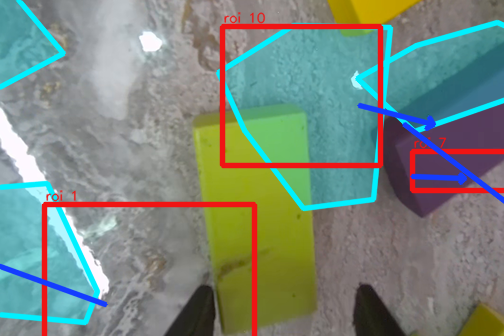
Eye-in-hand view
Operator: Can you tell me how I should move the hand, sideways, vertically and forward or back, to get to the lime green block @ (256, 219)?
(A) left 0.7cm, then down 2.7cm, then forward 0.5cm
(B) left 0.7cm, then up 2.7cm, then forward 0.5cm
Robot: (B) left 0.7cm, then up 2.7cm, then forward 0.5cm
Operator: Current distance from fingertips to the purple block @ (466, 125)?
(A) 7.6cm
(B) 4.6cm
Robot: (A) 7.6cm
